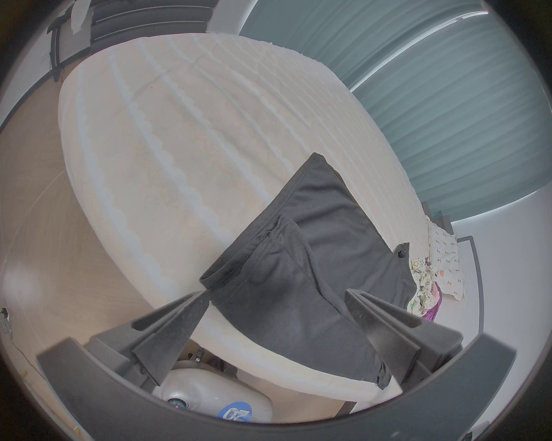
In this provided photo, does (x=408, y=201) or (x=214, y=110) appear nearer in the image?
(x=214, y=110)

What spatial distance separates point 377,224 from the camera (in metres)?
0.355

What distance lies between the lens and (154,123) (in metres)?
0.137

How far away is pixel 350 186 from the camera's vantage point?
0.325 meters

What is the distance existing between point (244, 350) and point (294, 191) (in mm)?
218

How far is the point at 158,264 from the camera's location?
116 millimetres

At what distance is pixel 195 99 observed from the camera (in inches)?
6.91

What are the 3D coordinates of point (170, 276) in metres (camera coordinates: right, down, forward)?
(-0.100, 0.054, 0.119)

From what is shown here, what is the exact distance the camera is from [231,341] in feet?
0.424

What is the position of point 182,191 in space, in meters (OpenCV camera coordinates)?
(-0.100, -0.032, 0.143)

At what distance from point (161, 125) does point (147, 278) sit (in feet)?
0.600

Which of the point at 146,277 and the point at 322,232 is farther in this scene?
the point at 322,232

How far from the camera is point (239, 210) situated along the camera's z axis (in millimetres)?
172

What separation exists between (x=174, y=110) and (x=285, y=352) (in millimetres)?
355

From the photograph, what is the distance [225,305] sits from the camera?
133mm

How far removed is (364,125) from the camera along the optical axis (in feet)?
2.062

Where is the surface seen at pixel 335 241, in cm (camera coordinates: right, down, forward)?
(9.8, 3.6, 23.7)

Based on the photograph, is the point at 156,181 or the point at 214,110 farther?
the point at 214,110

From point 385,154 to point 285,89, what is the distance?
68.6 centimetres

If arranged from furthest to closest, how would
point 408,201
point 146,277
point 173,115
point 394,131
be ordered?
1. point 394,131
2. point 408,201
3. point 173,115
4. point 146,277

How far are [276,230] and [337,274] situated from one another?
0.129 m

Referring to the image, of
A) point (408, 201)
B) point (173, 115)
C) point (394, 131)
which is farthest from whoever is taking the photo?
point (394, 131)

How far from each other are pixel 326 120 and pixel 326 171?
8.96 inches
